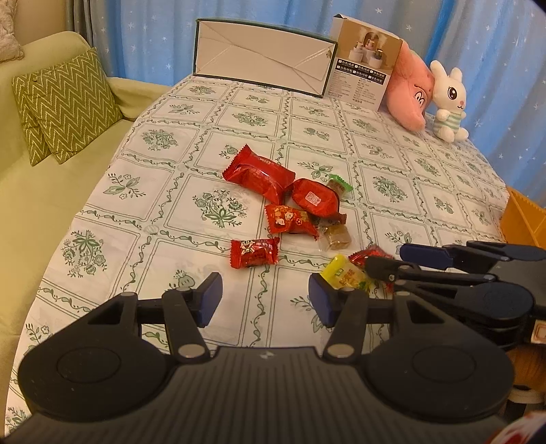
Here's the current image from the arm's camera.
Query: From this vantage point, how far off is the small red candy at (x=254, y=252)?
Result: 193 mm
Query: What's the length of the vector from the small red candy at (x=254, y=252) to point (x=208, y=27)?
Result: 449 mm
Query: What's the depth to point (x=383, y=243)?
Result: 246 mm
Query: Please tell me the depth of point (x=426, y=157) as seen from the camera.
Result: 394 mm
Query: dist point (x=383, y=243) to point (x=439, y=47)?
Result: 693 mm
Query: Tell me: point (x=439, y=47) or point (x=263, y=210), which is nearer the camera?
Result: Point (x=263, y=210)
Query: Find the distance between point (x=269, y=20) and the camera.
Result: 660 mm
